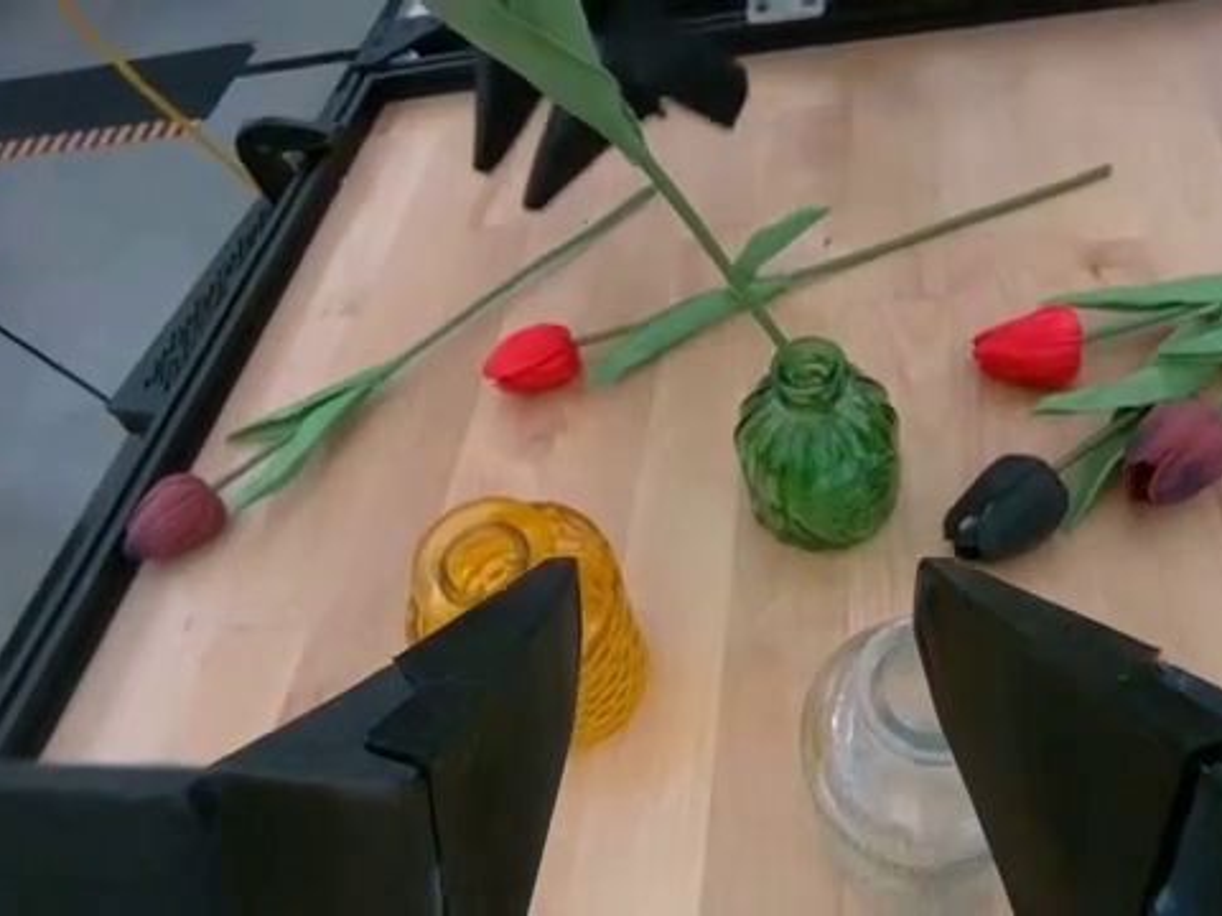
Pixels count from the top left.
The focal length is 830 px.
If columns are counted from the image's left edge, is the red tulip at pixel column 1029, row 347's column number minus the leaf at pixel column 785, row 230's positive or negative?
positive
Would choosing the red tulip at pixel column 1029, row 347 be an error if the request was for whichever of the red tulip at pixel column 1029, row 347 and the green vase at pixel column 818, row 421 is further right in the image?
no
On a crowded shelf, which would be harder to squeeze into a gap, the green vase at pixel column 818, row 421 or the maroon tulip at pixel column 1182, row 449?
the green vase
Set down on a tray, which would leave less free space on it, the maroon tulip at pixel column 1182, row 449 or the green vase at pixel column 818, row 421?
the green vase
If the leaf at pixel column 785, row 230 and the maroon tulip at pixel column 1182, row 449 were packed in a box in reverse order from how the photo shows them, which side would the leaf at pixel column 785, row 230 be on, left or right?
right
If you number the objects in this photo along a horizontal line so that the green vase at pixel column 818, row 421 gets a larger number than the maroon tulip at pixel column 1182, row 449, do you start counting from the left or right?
right
